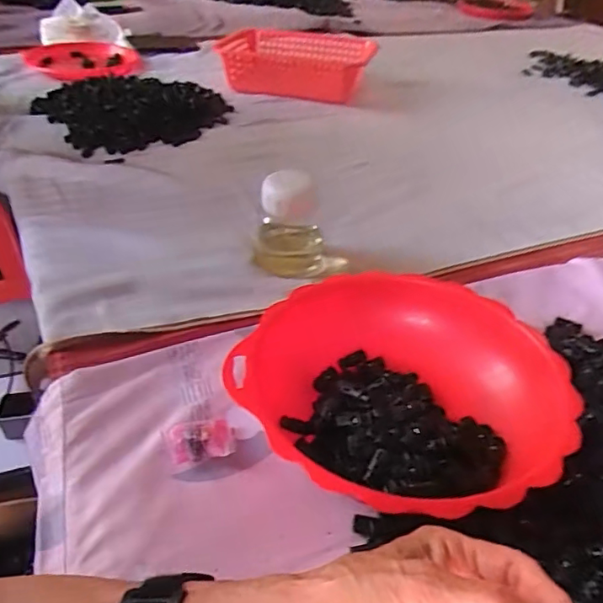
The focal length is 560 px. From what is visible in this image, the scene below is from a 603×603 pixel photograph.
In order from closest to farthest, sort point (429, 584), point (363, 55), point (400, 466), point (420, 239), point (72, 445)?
point (429, 584)
point (400, 466)
point (72, 445)
point (420, 239)
point (363, 55)

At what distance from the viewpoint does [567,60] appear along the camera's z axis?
1.360 m

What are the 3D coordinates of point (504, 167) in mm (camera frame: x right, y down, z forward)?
(310, -205, 874)

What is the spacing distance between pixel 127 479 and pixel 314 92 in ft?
2.840

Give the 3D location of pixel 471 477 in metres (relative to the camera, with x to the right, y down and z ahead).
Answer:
(0.121, 0.126, 0.395)

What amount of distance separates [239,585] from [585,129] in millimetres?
1132

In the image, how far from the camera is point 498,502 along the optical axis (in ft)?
1.131

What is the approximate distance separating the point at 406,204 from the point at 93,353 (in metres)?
0.455

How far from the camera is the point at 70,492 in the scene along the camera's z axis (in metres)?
0.408

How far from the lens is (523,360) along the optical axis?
1.459 feet

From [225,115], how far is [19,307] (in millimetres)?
485

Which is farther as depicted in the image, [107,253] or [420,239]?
[420,239]

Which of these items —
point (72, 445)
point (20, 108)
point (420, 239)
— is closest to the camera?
point (72, 445)

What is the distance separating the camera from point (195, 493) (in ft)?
1.351

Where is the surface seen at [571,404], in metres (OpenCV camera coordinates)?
(0.195, 0.075, 0.404)

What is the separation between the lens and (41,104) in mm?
942

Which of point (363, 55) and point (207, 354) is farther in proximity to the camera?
point (363, 55)

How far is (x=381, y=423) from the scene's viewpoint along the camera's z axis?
427mm

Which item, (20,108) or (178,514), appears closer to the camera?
(178,514)

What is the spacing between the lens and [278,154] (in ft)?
2.837

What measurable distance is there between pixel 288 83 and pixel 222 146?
304 millimetres

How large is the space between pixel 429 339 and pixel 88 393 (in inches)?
11.93

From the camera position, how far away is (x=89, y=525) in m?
0.387
